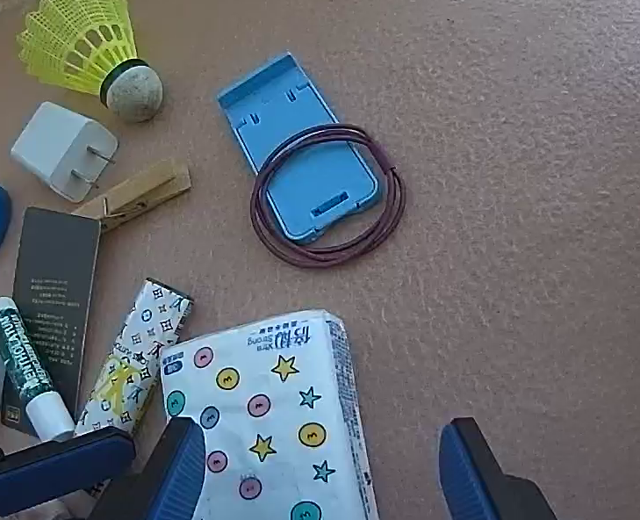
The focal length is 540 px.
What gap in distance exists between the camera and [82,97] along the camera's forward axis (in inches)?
10.20

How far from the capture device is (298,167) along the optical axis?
0.19 metres

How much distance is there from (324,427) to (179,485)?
0.05 meters

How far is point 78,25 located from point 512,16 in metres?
0.19

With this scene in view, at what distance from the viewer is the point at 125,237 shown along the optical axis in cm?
21.2

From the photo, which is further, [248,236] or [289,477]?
[248,236]

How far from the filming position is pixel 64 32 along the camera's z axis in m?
0.21

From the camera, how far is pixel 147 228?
21.0 centimetres

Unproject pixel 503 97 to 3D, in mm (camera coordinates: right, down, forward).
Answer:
(65, -58, 179)

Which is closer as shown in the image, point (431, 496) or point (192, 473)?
point (192, 473)

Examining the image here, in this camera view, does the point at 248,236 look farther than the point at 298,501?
Yes

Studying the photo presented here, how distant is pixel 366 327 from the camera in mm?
166

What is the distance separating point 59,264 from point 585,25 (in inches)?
9.14

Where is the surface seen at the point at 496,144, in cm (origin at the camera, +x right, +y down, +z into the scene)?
(5.9, -3.9, 17.3)

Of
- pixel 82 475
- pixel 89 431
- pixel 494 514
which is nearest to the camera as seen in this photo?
pixel 494 514

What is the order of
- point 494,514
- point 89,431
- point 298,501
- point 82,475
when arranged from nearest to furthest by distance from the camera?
point 494,514
point 298,501
point 82,475
point 89,431

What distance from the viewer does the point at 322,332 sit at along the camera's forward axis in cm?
14.5

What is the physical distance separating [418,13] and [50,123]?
0.17 m

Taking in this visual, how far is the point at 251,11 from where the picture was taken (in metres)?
0.24

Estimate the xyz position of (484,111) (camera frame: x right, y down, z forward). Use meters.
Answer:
(0.057, -0.052, 0.179)

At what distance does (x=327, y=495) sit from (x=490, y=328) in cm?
6.8

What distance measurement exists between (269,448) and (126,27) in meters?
0.20

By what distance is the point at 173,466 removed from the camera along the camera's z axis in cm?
9.6
